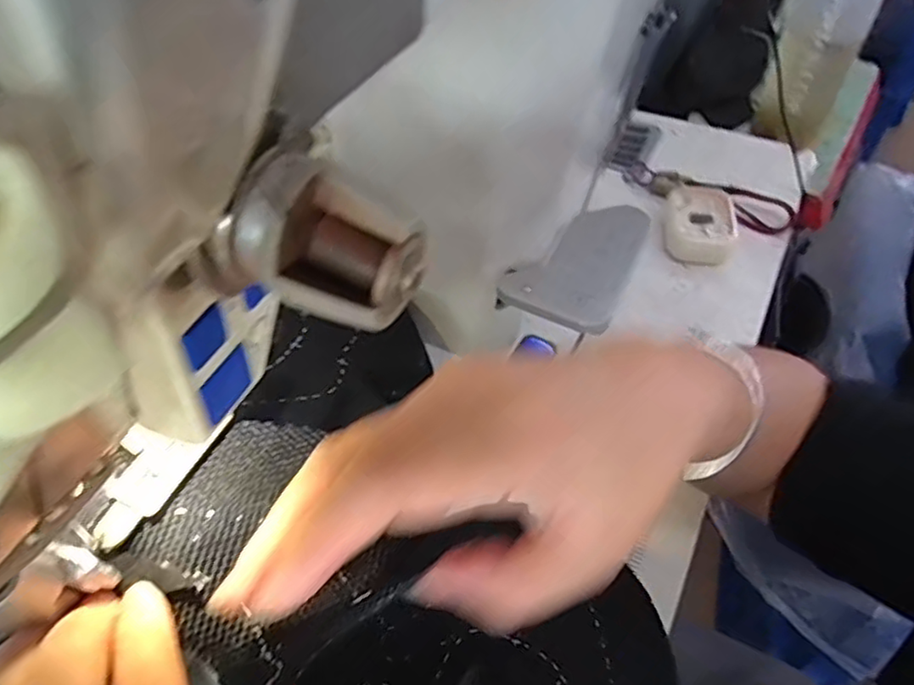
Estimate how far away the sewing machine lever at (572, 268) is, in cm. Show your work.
Edges: (627, 205), (573, 330)
True size ≈ 8.6 cm
Apparent size = √((627 − 573)² + (330 − 205)²) = 136 px
Focal length ≈ 660 px
Depth = focal length × true size / apparent size = 660 × 8.6 / 136 = 41.7 cm
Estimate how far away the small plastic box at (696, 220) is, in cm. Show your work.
Edges: (700, 186), (700, 265)
True size ≈ 6.6 cm
Apparent size = 265 − 186 = 79 px
Depth = focal length × true size / apparent size = 660 × 6.6 / 79 = 55.1 cm
